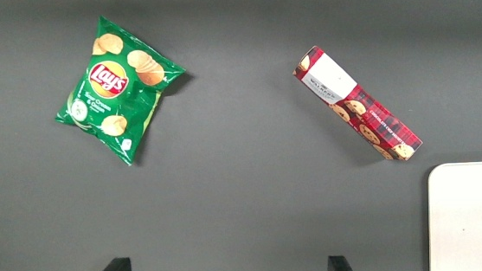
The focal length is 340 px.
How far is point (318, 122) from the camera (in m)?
0.625
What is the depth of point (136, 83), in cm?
57.9
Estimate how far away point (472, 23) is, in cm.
60.8
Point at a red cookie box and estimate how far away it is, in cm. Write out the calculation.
Position in the image: (317, 71)
Opposite edges: (303, 58), (410, 155)
Span in pixels = √((410 - 303)² + (155 - 58)²) = 144 px
True span ≈ 22.9 cm
Distance from the camera = focal length · true span / span in pixels = 340 · 22.9 / 144 = 54.1 cm
